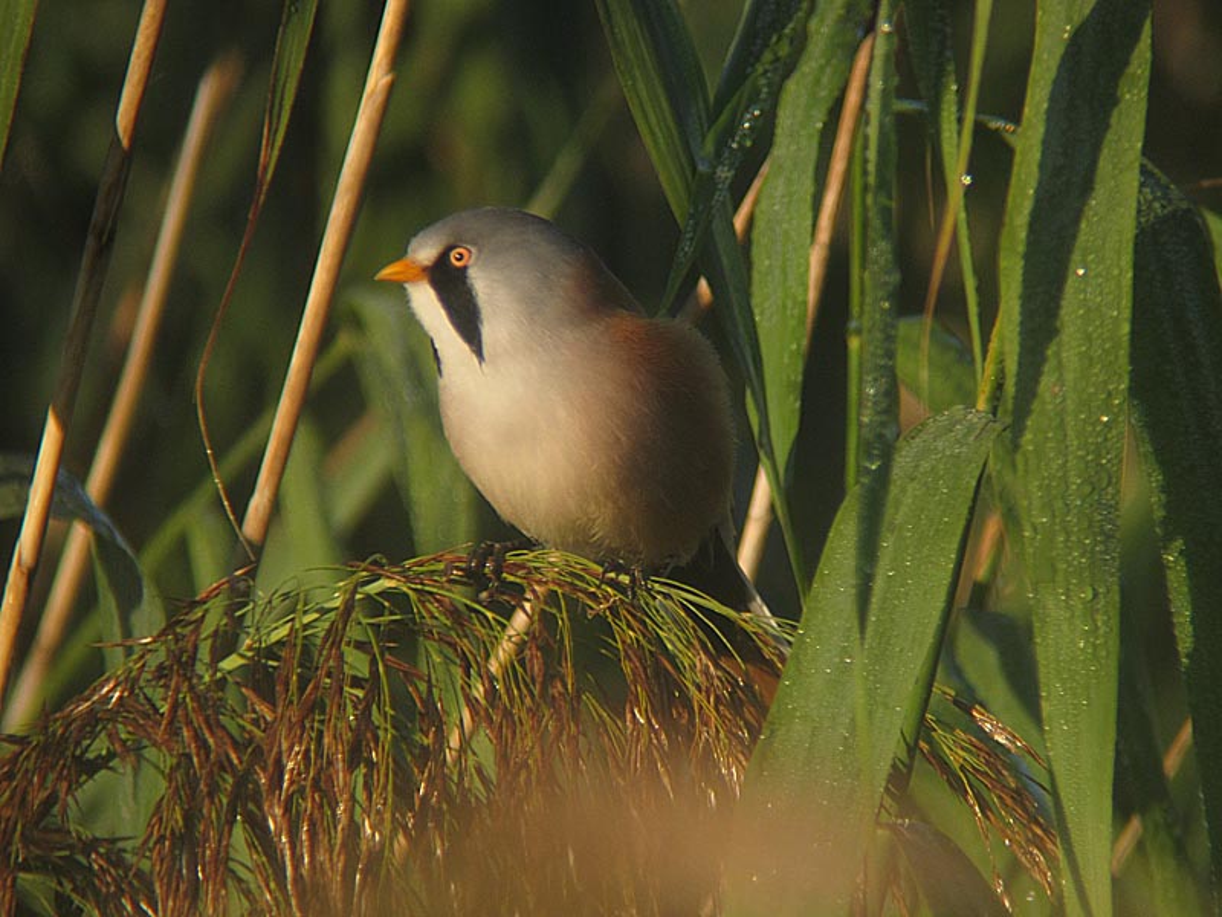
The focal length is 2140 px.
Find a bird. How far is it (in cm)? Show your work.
Position in the image: (578, 399)
Edges: (431, 225), (761, 613)
Size in pixels = √((761 - 431)² + (613 - 225)²) = 509 px
Actual size ≈ 9.6 cm
Depth = focal length × actual size / size in pixels = 2140 × 9.6 / 509 = 40.4 cm
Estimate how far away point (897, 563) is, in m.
0.290
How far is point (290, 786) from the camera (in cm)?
30.7
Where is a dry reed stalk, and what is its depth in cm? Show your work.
Position in the image: (816, 289)
Edges: (747, 578), (871, 32)
Size in pixels = √((871 - 747)² + (578 - 32)²) = 560 px
Actual size ≈ 10.3 cm
Depth = focal length × actual size / size in pixels = 2140 × 10.3 / 560 = 39.4 cm
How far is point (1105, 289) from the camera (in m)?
0.293
